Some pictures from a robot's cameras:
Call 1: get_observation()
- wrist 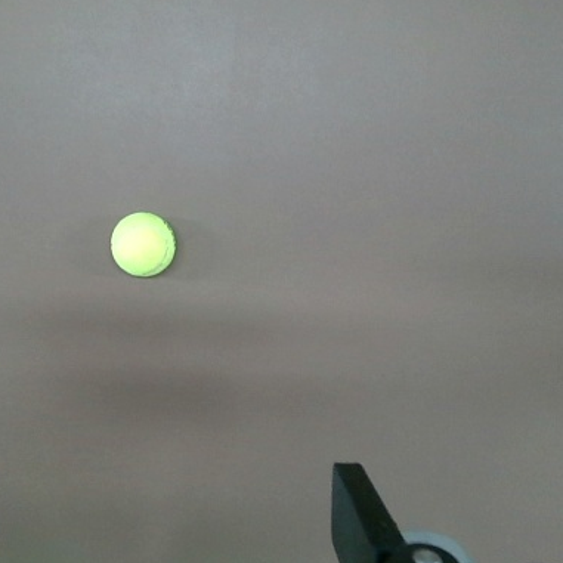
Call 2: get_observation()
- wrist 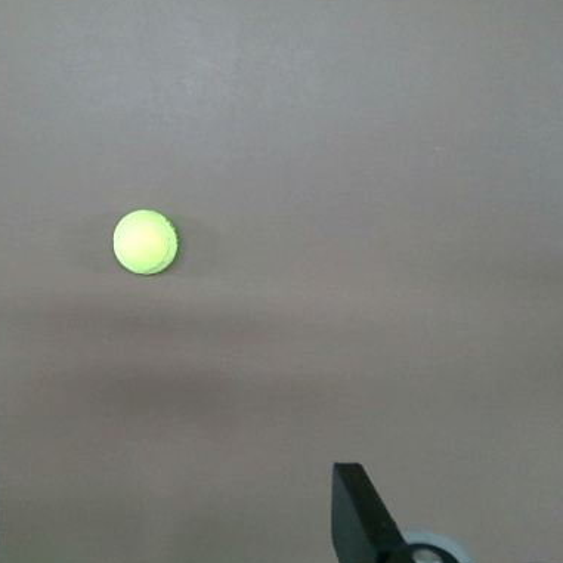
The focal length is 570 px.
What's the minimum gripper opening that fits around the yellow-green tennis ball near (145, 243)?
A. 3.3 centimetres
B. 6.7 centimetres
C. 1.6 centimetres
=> B
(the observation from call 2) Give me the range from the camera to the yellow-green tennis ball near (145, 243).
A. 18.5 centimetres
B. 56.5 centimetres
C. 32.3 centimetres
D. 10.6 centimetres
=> B
